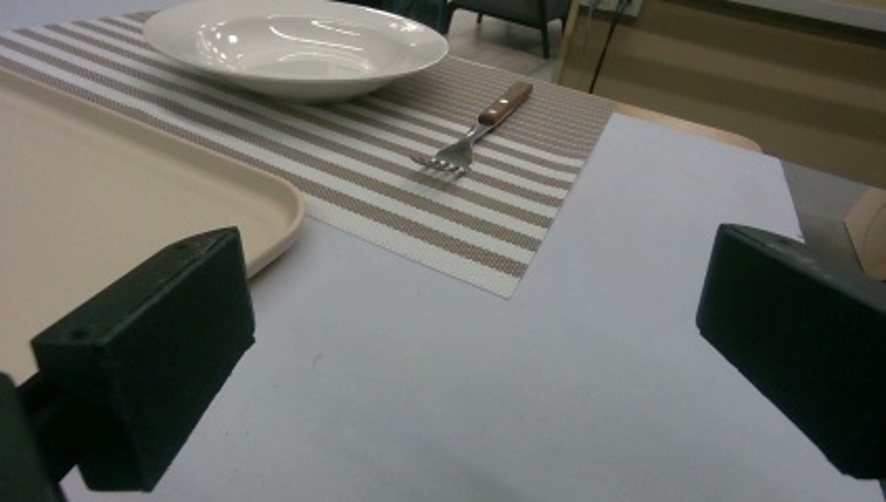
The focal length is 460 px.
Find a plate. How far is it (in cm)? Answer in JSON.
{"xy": [308, 51], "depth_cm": 38.8}
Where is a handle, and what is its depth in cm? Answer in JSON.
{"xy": [515, 97], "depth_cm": 35.8}
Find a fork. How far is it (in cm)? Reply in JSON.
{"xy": [454, 160], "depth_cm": 27.8}
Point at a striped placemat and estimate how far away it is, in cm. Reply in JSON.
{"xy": [469, 224], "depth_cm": 23.1}
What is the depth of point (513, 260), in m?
0.211
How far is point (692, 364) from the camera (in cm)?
17.3
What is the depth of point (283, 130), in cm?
28.6
